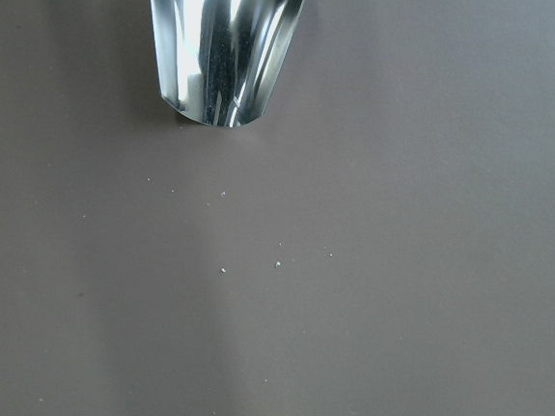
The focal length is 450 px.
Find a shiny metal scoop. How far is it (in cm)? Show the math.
Location: (223, 13)
Edges: (155, 43), (289, 43)
Apparent size = 289 - 155 = 134 px
Physical size: about 8.2 cm
Depth = focal length * physical size / apparent size = 450 * 8.2 / 134 = 27.5 cm
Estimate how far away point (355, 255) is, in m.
0.313
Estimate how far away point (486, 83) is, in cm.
29.7
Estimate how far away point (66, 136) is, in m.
0.314
